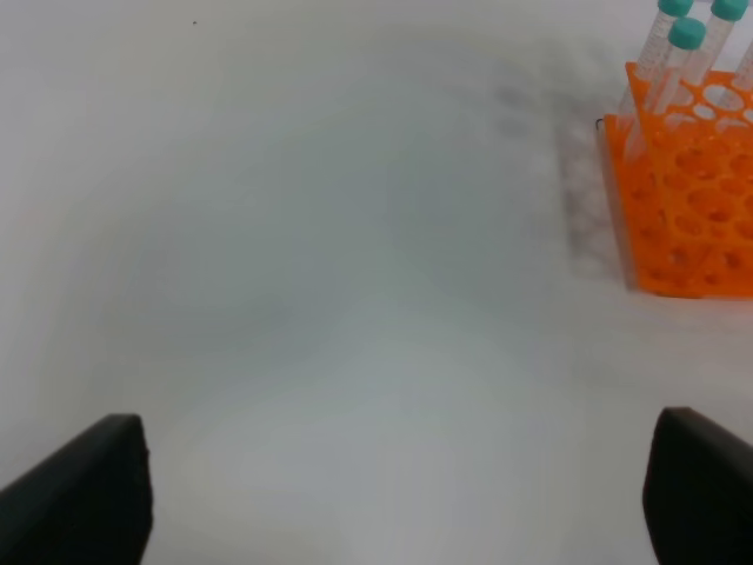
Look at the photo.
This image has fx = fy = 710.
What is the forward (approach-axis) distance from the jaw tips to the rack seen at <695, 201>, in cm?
The rack seen at <695, 201> is 32.0 cm ahead.
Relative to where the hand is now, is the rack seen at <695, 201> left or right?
My answer: right.
